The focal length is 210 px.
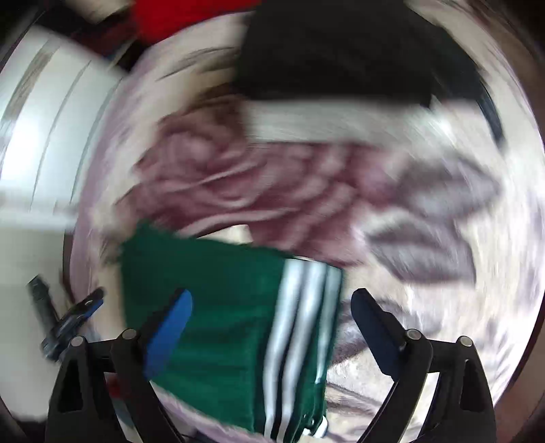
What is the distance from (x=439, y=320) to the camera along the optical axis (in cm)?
23.2

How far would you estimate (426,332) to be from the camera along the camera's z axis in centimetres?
23.8

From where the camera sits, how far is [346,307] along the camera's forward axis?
0.290m

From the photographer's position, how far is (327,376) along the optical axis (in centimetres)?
28.0

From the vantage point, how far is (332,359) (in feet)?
0.934

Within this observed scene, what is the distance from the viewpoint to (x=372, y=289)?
10.88 inches
